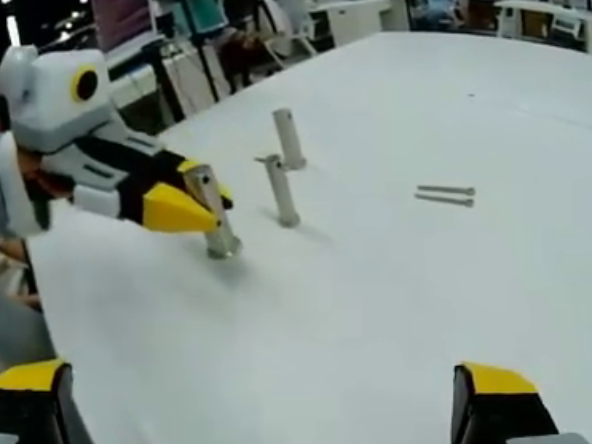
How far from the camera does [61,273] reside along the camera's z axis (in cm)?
30.7

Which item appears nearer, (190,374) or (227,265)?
(190,374)

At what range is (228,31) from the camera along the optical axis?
2.19 metres

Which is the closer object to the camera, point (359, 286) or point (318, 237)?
point (359, 286)

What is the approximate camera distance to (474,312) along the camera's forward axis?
0.18 metres

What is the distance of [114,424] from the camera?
0.537 feet

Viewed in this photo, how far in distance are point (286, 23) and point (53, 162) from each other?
242.4cm

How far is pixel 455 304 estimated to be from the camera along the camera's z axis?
0.19m

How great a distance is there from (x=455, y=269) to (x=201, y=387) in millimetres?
181

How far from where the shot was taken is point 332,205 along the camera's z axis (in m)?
0.30

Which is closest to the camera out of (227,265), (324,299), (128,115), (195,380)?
(195,380)

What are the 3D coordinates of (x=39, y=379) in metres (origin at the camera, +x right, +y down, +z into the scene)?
(-0.075, 0.048, 0.072)

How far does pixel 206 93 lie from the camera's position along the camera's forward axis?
6.621ft

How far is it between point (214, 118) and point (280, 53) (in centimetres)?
198.5

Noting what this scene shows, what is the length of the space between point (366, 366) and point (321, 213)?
150mm

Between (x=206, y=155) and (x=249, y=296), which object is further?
(x=206, y=155)

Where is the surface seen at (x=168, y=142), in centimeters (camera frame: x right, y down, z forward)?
(-21.9, -13.8, 54.7)

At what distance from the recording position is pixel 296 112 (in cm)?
51.3

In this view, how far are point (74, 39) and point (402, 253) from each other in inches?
217.05

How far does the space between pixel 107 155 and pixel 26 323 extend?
0.19 m

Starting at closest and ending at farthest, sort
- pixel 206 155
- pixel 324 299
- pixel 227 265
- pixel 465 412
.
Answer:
pixel 465 412 < pixel 324 299 < pixel 227 265 < pixel 206 155

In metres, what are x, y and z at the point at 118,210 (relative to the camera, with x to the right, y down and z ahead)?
(-0.111, -0.008, 0.193)

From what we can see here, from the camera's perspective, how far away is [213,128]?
0.55m
